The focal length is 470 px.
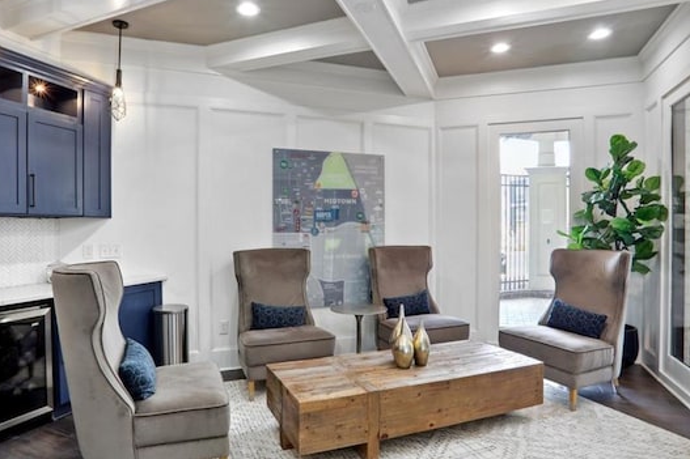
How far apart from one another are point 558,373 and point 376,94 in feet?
10.4

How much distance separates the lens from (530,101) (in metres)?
4.97

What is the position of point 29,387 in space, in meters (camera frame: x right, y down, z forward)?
(-2.03, 1.02, 2.94)

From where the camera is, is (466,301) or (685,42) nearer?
(685,42)

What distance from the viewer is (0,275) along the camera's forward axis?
3331mm

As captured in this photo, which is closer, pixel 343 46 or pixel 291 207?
pixel 343 46

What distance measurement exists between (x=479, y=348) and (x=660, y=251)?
197 centimetres

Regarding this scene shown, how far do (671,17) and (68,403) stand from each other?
533 centimetres

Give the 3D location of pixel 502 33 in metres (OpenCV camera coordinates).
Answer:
(1.33, -1.67, 3.97)

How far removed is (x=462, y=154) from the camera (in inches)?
206

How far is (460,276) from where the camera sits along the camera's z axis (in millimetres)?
5256

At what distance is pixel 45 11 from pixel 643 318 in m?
5.59

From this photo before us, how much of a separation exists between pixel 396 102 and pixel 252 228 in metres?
2.12

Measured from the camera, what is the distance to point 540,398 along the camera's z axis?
3222mm

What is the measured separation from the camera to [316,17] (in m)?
3.61

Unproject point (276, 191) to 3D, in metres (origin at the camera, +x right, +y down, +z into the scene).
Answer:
(-0.67, -0.38, 4.55)

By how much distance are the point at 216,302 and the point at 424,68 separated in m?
2.99

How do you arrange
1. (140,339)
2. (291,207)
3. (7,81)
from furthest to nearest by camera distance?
(291,207) > (140,339) > (7,81)

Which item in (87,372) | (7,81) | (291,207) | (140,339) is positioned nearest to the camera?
(87,372)

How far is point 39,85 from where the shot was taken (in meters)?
3.36

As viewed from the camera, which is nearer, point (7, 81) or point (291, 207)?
point (7, 81)

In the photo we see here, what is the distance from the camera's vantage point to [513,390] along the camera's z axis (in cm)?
311

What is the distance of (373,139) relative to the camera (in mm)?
5032
